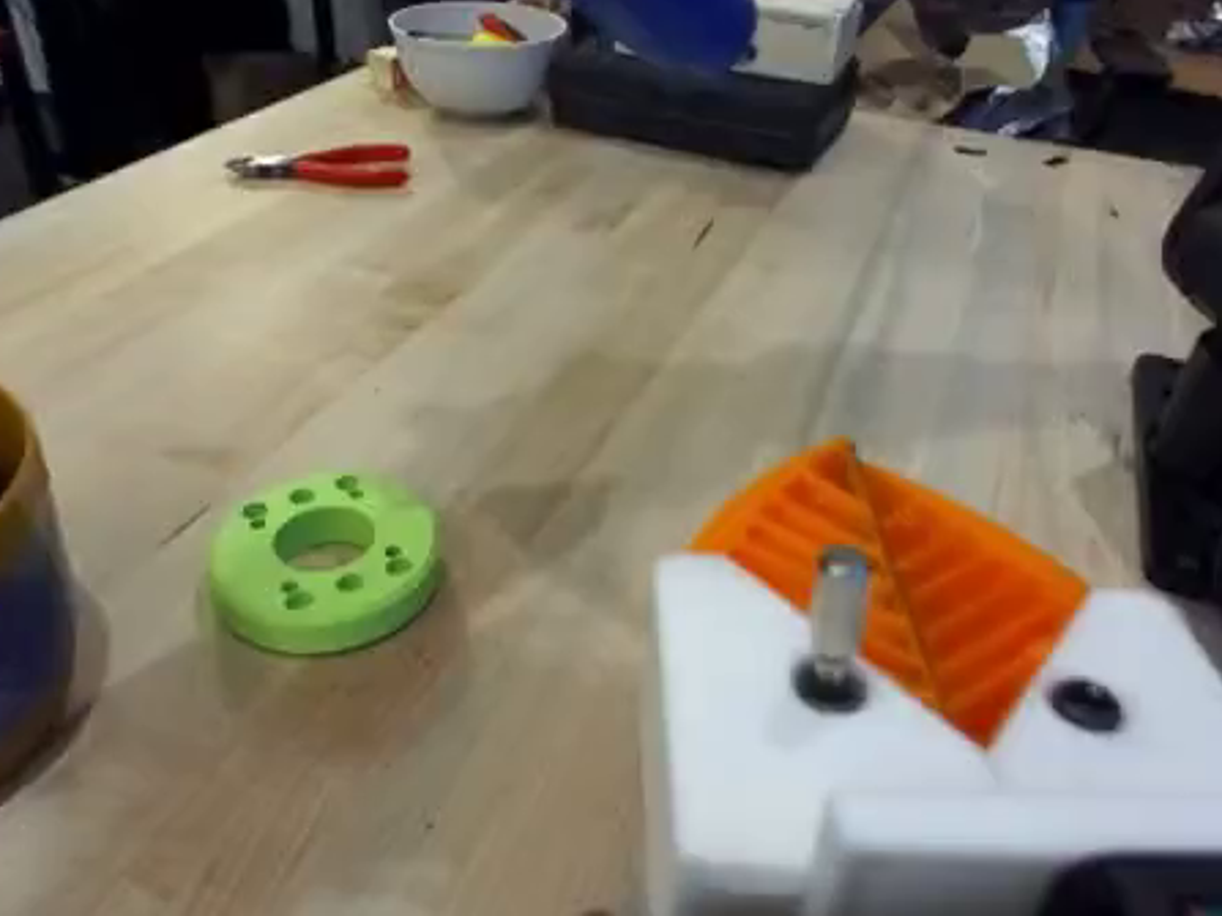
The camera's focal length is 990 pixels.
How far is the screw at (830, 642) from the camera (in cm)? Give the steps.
True size ≈ 1.8 cm
Opposite edges: (829, 709), (833, 545)
Apparent size = √((833 - 829)² + (709 - 545)²) = 164 px
Depth = focal length × true size / apparent size = 990 × 1.8 / 164 = 10.9 cm
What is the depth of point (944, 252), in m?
0.679
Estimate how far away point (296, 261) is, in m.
0.626
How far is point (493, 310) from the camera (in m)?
0.586
